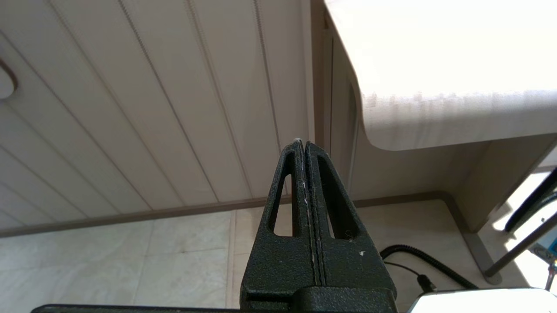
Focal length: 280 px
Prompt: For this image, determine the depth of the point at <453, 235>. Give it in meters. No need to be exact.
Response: 1.10

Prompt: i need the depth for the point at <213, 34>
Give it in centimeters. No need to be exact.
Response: 74

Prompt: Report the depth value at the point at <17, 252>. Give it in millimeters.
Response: 1521

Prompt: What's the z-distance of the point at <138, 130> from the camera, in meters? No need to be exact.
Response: 1.01

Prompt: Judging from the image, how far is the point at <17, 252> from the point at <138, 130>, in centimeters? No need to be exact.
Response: 122

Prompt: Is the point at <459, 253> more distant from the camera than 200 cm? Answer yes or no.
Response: no

